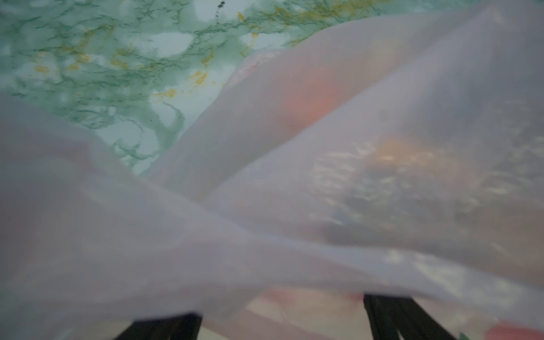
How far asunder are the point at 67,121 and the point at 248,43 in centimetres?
18.8

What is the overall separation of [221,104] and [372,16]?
174 millimetres

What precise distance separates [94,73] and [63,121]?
5.2cm

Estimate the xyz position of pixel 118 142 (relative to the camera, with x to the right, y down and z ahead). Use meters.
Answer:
(-0.161, -0.014, 0.184)

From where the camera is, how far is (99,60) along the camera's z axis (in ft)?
0.602

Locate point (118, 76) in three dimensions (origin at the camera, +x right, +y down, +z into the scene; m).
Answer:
(-0.161, -0.074, 0.184)

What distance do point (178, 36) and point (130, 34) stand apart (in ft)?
0.151

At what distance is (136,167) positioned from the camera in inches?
7.25

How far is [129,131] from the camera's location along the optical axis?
7.25 inches

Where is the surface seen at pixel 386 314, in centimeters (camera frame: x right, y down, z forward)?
(3.6, 5.2, 6.7)

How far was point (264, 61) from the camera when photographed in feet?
0.620

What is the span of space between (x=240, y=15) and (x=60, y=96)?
187 millimetres

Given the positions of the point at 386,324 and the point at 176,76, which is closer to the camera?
the point at 386,324

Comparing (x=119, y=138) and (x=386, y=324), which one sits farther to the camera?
(x=119, y=138)

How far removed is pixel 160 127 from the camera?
0.186 metres

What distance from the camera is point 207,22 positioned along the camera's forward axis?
7.41 inches

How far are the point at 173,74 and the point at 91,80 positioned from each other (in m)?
0.077

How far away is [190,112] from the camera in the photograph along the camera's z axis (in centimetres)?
18.7

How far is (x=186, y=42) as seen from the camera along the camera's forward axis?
0.614 ft

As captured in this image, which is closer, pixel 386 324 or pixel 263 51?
pixel 386 324

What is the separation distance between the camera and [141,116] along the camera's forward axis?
0.606 ft
